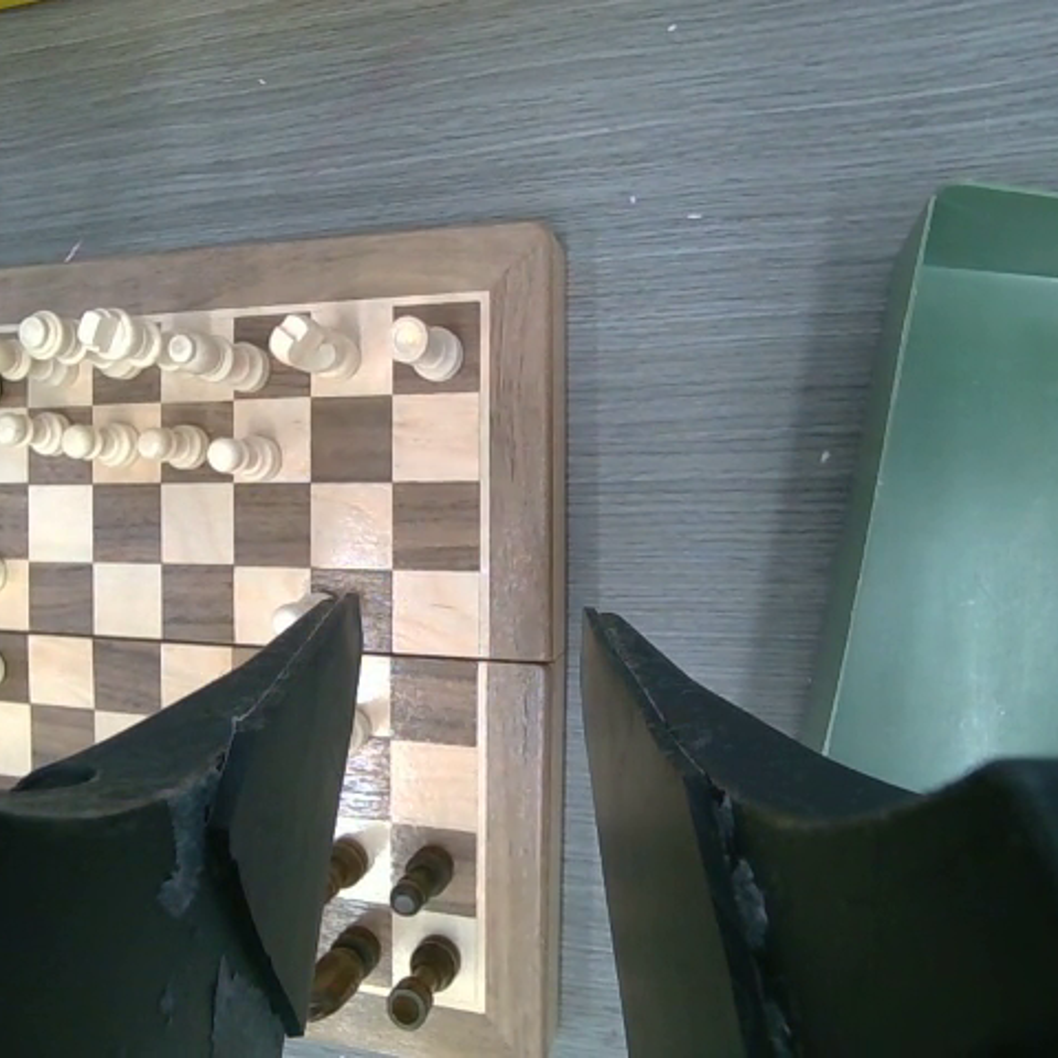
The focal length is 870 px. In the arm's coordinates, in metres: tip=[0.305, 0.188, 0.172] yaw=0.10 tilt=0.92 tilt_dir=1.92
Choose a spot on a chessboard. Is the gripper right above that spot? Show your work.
Chessboard: pixel (417, 497)
Going straight down, the gripper lands at: (613, 585)
Offset right in the image ≈ -0.061 m
Offset up in the image ≈ 0.029 m
Image right, in the arm's axes = (cos(yaw), sin(yaw)) = (cos(0.10), sin(0.10)) = (0.995, 0.100)
Image up, in the arm's axes = (-sin(yaw), cos(yaw)) = (-0.100, 0.995)
Move = offset right × image right + offset up × image up = -0.061 × (0.995, 0.100) + 0.029 × (-0.100, 0.995) = (-0.064, 0.023) m
Target = tip + move = (0.305, 0.188) + (-0.064, 0.023) = (0.241, 0.211) m
Length of the move = √((-0.064)² + 0.023²) = 0.068 m
Lined up (within 0.02 m)? 0.068 ≥ 0.02, so no
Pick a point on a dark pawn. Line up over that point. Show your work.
Dark pawn: pixel (426, 880)
Going straight down, the gripper lands at: (613, 585)
Offset right in the image ≈ -0.054 m
Offset up in the image ≈ -0.095 m
Image right, in the arm's axes = (cos(yaw), sin(yaw)) = (cos(0.10), sin(0.10)) = (0.995, 0.100)
Image up, in the arm's axes = (-sin(yaw), cos(yaw)) = (-0.100, 0.995)
Move = offset right × image right + offset up × image up = -0.054 × (0.995, 0.100) + (-0.095) × (-0.100, 0.995) = (-0.044, -0.100) m
Target = tip + move = (0.305, 0.188) + (-0.044, -0.100) = (0.261, 0.088) m
Length of the move = √((-0.044)² + (-0.100)²) = 0.109 m
Lined up already (within 0.02 m)? 0.109 ≥ 0.02, so no
